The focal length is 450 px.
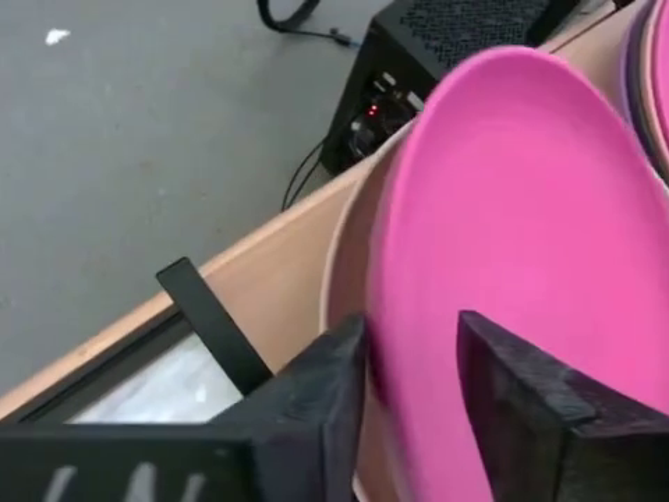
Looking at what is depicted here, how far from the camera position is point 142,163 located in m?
1.13

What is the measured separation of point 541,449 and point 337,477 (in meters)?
0.03

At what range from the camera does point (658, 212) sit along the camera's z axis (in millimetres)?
209

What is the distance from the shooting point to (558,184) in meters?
0.18

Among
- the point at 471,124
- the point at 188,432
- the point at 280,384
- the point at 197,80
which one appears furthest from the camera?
the point at 197,80

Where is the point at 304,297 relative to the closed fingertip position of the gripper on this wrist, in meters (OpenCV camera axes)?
(-0.032, 0.000, 0.094)

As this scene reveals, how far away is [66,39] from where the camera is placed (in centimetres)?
116.0

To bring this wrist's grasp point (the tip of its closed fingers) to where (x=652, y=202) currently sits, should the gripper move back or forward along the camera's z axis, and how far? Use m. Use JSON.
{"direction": "forward", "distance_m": 0.100}

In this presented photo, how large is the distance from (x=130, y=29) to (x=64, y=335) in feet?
2.54

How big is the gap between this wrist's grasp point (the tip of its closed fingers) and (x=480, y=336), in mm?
25

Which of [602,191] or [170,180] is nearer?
[602,191]

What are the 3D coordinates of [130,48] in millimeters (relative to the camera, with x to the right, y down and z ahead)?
(-515, -515, 1189)

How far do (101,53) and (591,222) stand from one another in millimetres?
1290

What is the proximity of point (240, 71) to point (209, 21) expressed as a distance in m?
0.17

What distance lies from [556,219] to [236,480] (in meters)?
0.18

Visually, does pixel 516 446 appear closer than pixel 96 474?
No

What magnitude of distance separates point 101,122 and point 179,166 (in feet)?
0.68

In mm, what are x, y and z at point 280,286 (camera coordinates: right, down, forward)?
(-23, 16, 203)

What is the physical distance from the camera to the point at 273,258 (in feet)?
0.67

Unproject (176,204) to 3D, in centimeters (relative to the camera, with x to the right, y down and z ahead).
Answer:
(-37.7, -11.2, 111.7)

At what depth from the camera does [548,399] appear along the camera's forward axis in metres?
0.06

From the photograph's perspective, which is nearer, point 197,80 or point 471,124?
point 471,124

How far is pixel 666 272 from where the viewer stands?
0.679 ft

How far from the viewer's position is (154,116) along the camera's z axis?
1.16 meters

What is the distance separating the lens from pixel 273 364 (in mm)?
197

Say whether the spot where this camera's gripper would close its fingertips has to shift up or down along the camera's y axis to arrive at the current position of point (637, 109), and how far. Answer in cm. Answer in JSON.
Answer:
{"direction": "up", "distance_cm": 9.3}

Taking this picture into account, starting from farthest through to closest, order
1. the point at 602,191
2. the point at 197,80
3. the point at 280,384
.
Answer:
the point at 197,80 > the point at 602,191 > the point at 280,384
